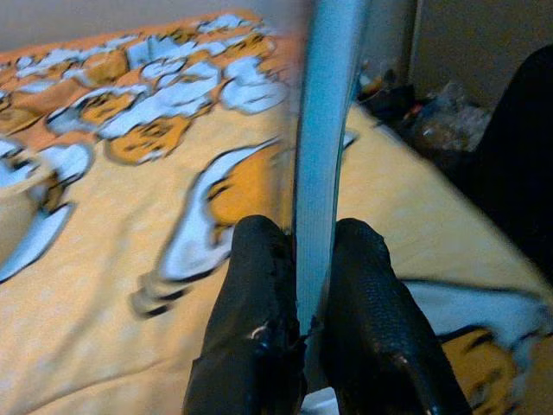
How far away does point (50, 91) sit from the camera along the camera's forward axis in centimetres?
68.5

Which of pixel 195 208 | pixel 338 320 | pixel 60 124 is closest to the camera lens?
pixel 338 320

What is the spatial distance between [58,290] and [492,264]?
1.266 feet

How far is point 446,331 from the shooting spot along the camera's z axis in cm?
28.1

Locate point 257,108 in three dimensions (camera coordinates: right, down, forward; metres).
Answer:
(-0.029, -0.144, 0.523)

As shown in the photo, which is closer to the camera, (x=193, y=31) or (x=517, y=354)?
(x=517, y=354)

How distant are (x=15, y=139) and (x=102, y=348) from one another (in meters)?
0.418

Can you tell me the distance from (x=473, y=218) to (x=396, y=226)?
0.285 feet

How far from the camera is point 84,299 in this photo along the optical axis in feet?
0.978

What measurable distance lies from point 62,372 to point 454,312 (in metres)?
0.309

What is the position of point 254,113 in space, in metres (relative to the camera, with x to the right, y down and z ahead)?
(-0.033, -0.133, 0.510)

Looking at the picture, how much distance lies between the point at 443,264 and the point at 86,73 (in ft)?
2.564

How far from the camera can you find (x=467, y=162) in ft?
3.016

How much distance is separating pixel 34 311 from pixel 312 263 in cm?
32.0

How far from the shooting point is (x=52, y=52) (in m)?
1.045

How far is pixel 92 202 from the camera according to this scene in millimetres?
396

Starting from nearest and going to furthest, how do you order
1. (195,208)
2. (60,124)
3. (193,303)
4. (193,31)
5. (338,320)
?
(338,320) < (193,303) < (195,208) < (60,124) < (193,31)

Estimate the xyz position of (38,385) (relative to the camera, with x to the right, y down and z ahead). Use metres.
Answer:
(-0.177, 0.133, 0.261)

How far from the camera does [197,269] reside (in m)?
0.306

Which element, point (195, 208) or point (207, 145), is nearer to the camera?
point (195, 208)

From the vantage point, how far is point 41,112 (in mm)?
638

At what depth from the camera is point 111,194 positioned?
402 millimetres

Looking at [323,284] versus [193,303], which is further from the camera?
[193,303]
